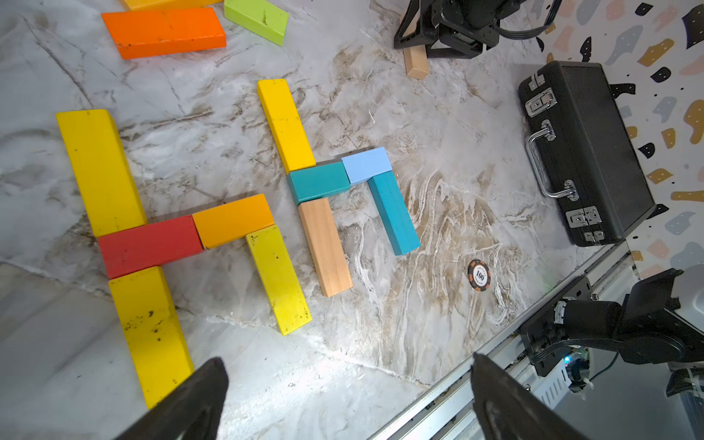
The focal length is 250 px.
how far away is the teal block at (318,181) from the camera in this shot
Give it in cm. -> 25.0 centimetres
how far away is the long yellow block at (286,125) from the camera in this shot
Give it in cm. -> 24.8 centimetres
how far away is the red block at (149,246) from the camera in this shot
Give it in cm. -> 18.6 centimetres
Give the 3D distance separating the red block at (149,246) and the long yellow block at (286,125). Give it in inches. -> 6.0 inches
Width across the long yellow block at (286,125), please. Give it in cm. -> 3.2 centimetres
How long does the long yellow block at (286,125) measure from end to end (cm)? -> 9.1 centimetres
